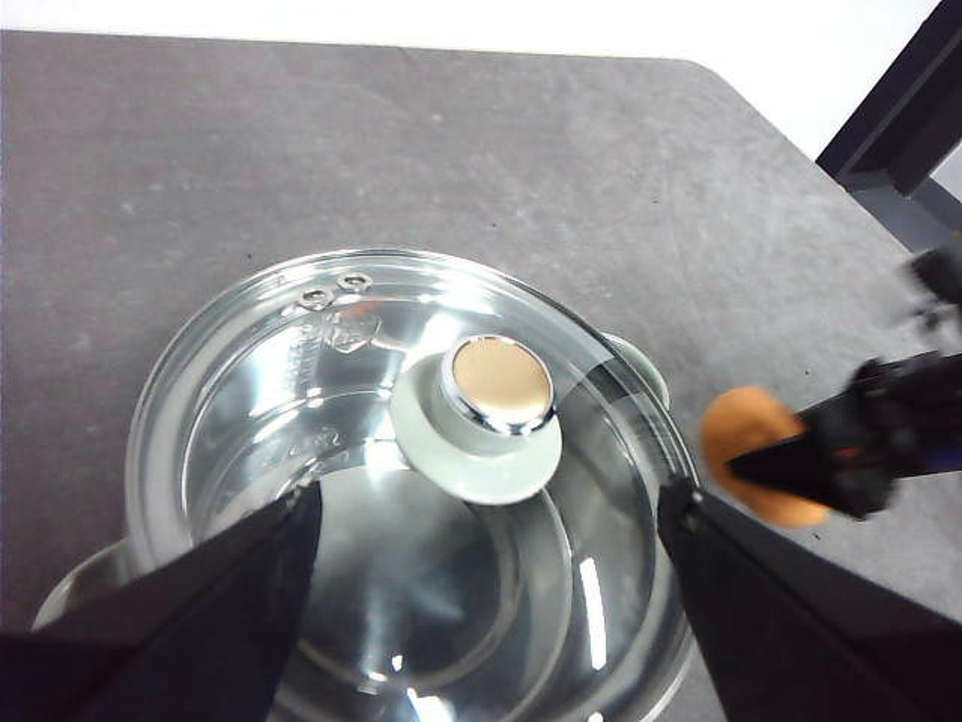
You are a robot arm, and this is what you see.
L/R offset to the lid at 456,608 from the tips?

1.9 cm to the left.

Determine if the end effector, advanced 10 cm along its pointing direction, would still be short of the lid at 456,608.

Yes.

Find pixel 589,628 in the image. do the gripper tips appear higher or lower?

Higher.

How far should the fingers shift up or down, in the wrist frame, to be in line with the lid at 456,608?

18.3 cm down.

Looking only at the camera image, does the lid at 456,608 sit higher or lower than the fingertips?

Lower.

